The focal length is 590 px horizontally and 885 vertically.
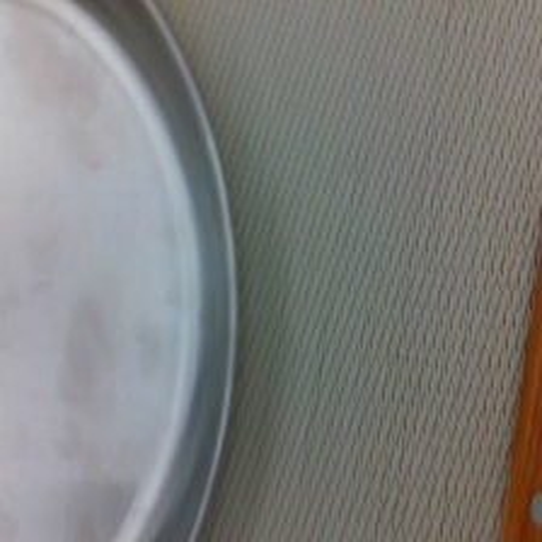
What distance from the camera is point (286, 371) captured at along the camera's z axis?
0.173 m

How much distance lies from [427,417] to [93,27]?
4.94 inches

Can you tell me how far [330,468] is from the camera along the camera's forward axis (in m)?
0.171

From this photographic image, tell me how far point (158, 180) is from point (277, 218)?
0.119 feet

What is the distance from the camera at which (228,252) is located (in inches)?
6.90

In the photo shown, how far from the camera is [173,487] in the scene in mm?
171

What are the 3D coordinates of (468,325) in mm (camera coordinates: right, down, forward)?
(55, 10, 173)

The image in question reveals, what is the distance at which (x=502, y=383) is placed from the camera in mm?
172

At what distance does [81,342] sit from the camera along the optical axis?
6.89 inches

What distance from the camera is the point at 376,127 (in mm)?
177

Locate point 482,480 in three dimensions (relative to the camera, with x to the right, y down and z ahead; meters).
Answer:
(0.058, 0.039, 0.170)

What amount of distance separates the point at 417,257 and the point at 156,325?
0.078 meters

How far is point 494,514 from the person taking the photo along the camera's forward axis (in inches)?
6.67

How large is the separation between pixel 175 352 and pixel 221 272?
21mm

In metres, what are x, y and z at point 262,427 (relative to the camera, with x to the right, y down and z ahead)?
(-0.005, 0.030, 0.173)

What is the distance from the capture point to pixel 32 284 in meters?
0.177

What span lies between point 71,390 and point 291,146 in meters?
0.080

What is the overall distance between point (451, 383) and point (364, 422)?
0.086ft
